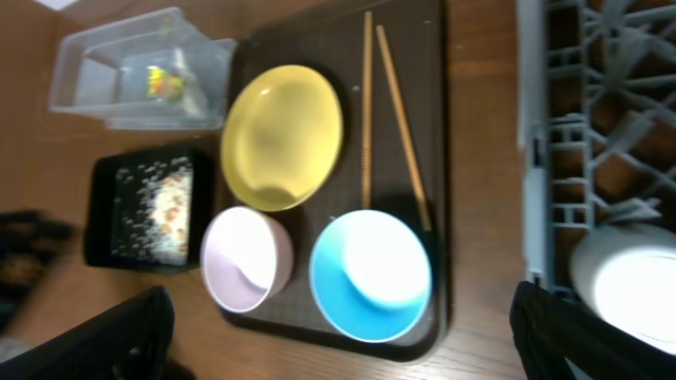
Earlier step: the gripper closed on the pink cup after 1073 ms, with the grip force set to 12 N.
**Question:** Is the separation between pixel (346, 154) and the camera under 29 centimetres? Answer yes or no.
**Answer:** no

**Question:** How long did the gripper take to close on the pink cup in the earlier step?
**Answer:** 1073 ms

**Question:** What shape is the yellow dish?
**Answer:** The yellow dish is oval.

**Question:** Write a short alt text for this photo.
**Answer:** Colorful dishes and chopsticks on a dark tray

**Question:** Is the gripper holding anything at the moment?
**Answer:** No, nothing can be seen held between the two black fingers.

